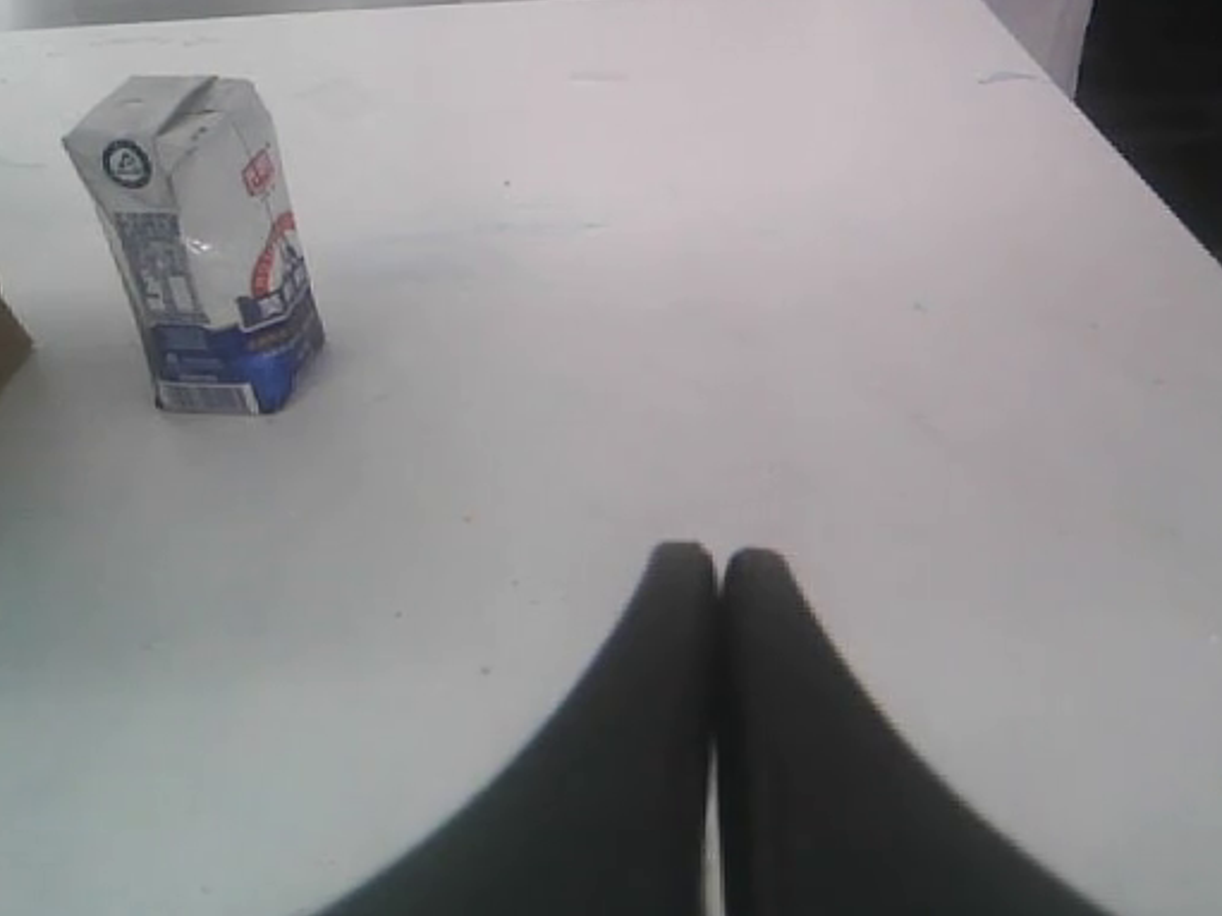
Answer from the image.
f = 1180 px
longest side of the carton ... 11.3cm
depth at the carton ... 36.3cm
